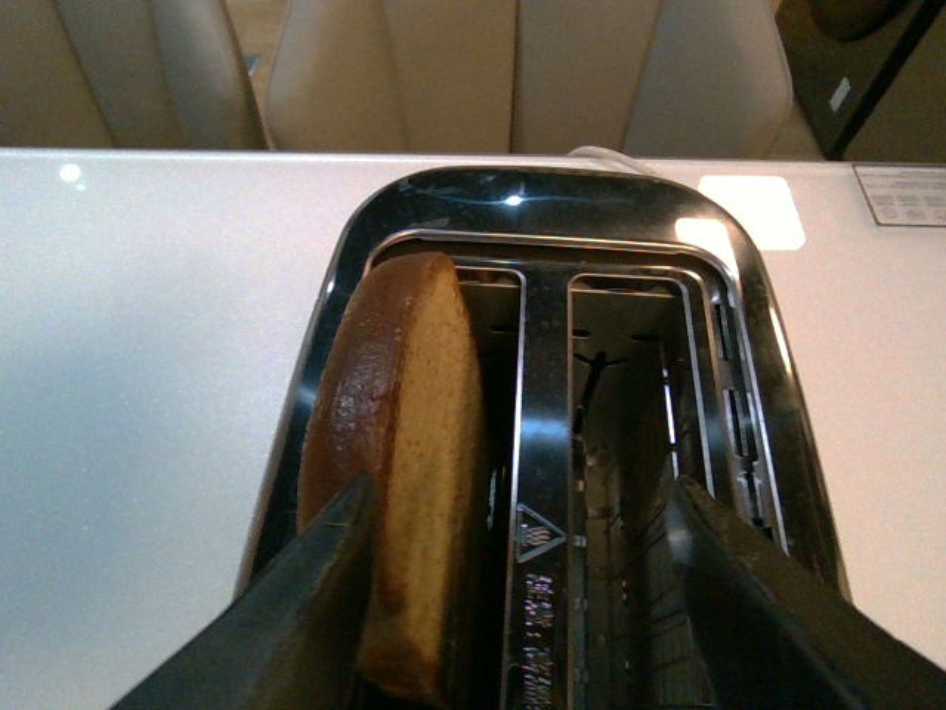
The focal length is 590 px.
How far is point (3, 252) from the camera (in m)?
0.452
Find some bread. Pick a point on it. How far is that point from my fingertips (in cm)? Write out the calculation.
Where the fingertips would meet: pixel (519, 494), depth ≈ 10.0 cm
Bread: pixel (407, 445), depth ≈ 12.6 cm
Forward = object depth - fingertip depth = 12.6 - 10.0 = 2.6 cm
Right of the fingertips ≈ -2.2 cm
Down from the fingertips ≈ -0.5 cm
Straight-line distance = √(forward² + right² + down²) = √(2.6² + (-2.2)² + (-0.5)²) = 3.4 cm
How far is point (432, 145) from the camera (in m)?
0.652
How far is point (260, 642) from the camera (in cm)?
6.3
